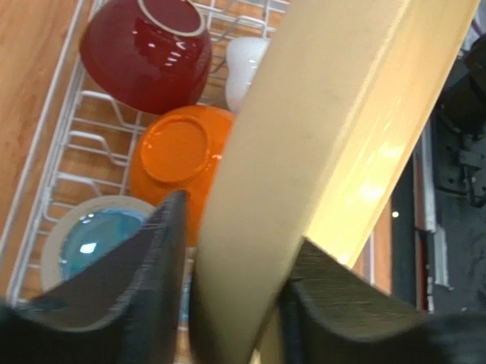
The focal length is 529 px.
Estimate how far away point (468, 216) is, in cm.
55.7
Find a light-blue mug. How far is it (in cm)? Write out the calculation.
Location: (97, 237)
Endpoints: (40, 266), (133, 199)
Apparent span = sqrt((133 - 40)**2 + (266 - 199)**2) = 115 px
Real span ~ 6.6 cm
Depth = focal length * real span / apparent span = 529 * 6.6 / 115 = 30.4 cm
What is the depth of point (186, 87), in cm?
43.2
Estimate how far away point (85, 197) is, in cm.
48.2
